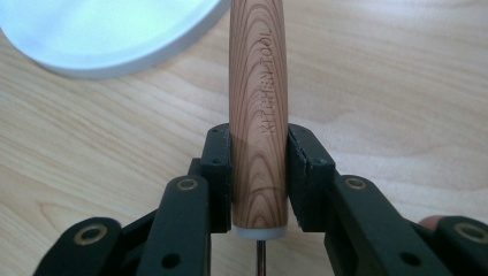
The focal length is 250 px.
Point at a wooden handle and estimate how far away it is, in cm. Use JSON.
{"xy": [258, 97], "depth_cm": 9.1}
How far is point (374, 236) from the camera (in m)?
0.05
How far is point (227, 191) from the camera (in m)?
0.08
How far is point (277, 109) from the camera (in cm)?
9.2
